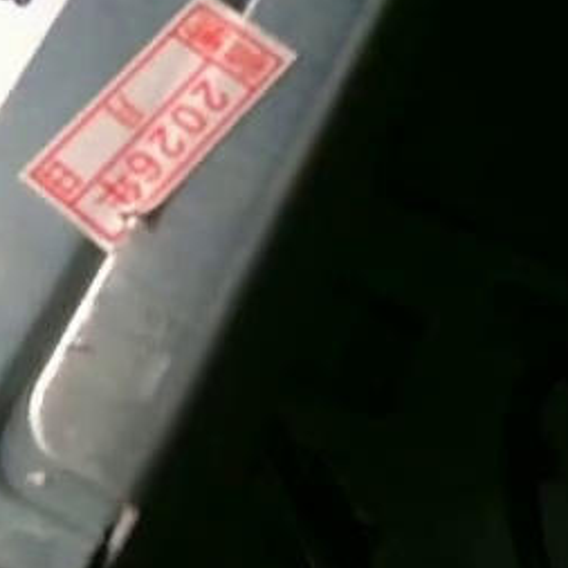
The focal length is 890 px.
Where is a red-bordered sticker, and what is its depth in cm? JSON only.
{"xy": [156, 122], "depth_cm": 4.7}
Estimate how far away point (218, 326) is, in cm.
4.4
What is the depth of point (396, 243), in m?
0.205
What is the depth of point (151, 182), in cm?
4.6
